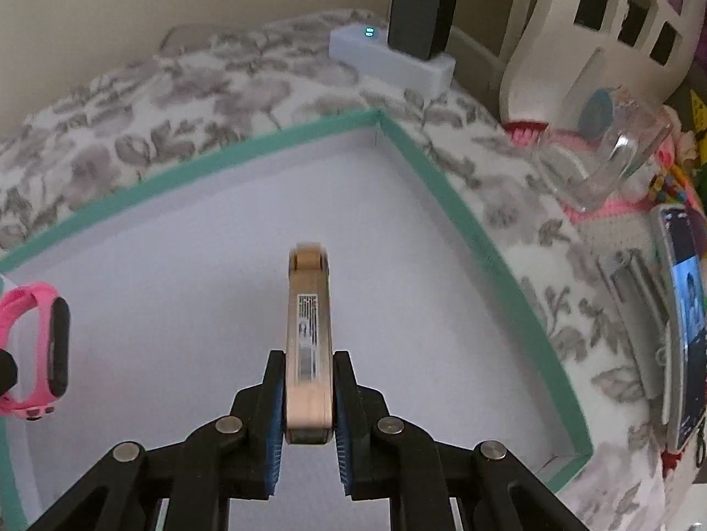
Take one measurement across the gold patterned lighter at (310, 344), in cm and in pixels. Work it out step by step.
True span ≈ 1.5 cm
Edge pixels: (286, 344), (332, 344)
Span in pixels = 332 - 286 = 46 px
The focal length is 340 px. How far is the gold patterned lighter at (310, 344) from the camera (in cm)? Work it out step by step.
Depth = focal length · true span / span in pixels = 340 · 1.5 / 46 = 11.1 cm
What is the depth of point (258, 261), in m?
0.181
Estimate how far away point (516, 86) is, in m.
0.221
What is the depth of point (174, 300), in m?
0.173
